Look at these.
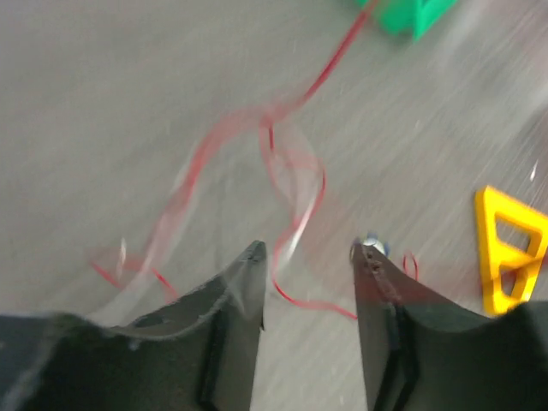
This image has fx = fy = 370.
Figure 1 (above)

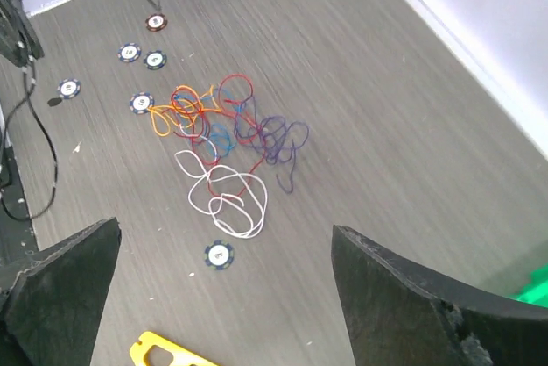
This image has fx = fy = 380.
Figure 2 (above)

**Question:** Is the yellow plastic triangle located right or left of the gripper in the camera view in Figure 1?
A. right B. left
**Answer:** A

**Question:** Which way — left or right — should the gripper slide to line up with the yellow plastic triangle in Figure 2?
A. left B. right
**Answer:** A

